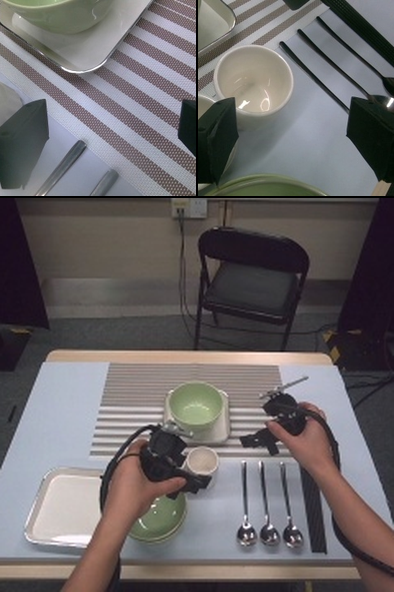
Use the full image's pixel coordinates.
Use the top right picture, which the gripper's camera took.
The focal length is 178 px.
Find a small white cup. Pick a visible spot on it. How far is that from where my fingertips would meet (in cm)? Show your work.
Where the fingertips would meet: pixel (291, 109), depth ≈ 11.4 cm
Small white cup: pixel (253, 82), depth ≈ 19.7 cm
Forward = object depth - fingertip depth = 19.7 - 11.4 = 8.3 cm
Right of the fingertips ≈ -3.4 cm
Down from the fingertips ≈ -2.5 cm
Distance = √(forward² + right² + down²) = √(8.3² + (-3.4)² + (-2.5)²) = 9.3 cm
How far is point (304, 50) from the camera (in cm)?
24.4
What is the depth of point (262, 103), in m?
0.196
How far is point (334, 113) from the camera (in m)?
0.219
